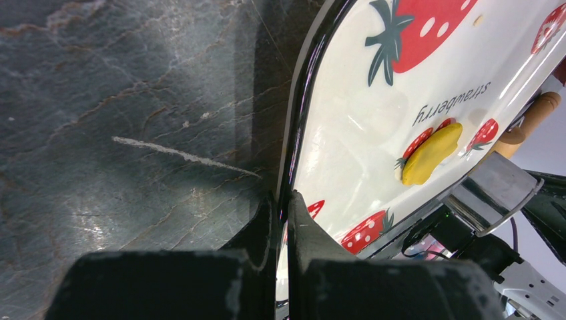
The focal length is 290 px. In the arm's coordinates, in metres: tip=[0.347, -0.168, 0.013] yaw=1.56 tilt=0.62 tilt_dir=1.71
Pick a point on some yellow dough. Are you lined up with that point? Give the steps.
Yellow dough: at (439, 146)
Going straight down, the gripper lands at: (278, 190)
Error right in the image ~ 0.165 m
Error up in the image ~ -0.050 m (as if seen from straight overhead; perspective puts the point's pixel above the landing spot)
Image right, in the arm's axes = (cos(yaw), sin(yaw)) = (cos(1.56), sin(1.56)) = (0.011, 1.000)
Image up, in the arm's axes = (-sin(yaw), cos(yaw)) = (-1.000, 0.011)
Move = error right * image right + error up * image up = 0.165 * (0.011, 1.000) + (-0.050) * (-1.000, 0.011) = (0.052, 0.164) m
Target = tip + move = (0.347, -0.168) + (0.052, 0.164) = (0.399, -0.004) m
Distance to move = sqrt(0.052**2 + 0.164**2) = 0.172 m
Lined up (within 0.02 m)? 0.172 >= 0.02, so no
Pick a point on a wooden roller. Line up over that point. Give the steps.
Wooden roller: at (506, 146)
Going straight down, the gripper lands at: (278, 190)
Error right in the image ~ 0.345 m
Error up in the image ~ -0.133 m (as if seen from straight overhead; perspective puts the point's pixel above the landing spot)
Image right, in the arm's axes = (cos(yaw), sin(yaw)) = (cos(1.56), sin(1.56)) = (0.011, 1.000)
Image up, in the arm's axes = (-sin(yaw), cos(yaw)) = (-1.000, 0.011)
Move = error right * image right + error up * image up = 0.345 * (0.011, 1.000) + (-0.133) * (-1.000, 0.011) = (0.137, 0.344) m
Target = tip + move = (0.347, -0.168) + (0.137, 0.344) = (0.484, 0.176) m
Distance to move = sqrt(0.137**2 + 0.344**2) = 0.370 m
Lined up before the move (within 0.02 m)? 0.370 >= 0.02, so no
